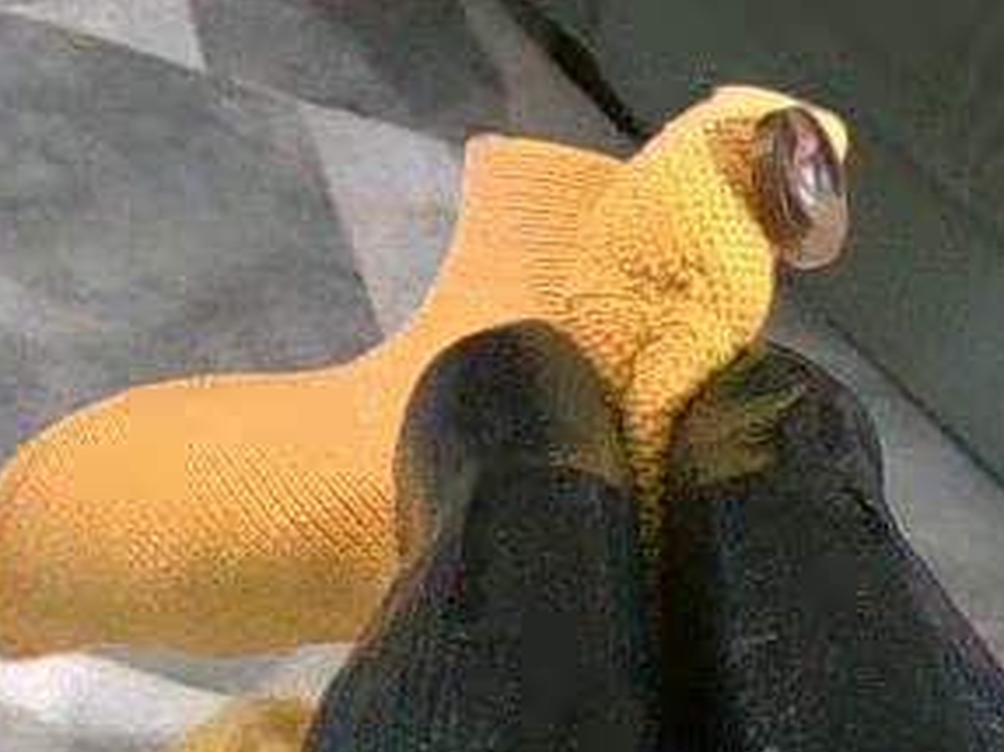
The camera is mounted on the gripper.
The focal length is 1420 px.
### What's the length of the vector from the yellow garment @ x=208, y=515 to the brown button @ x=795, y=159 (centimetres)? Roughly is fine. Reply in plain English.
Straight-line distance, the yellow garment @ x=208, y=515 to the brown button @ x=795, y=159: 7cm.

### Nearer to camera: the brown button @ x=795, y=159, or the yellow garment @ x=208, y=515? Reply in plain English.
Looking at the brown button @ x=795, y=159 and the yellow garment @ x=208, y=515, the camera sits closer to the brown button.

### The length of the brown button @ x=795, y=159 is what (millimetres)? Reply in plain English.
The real-world length of the brown button @ x=795, y=159 comes to approximately 11mm.

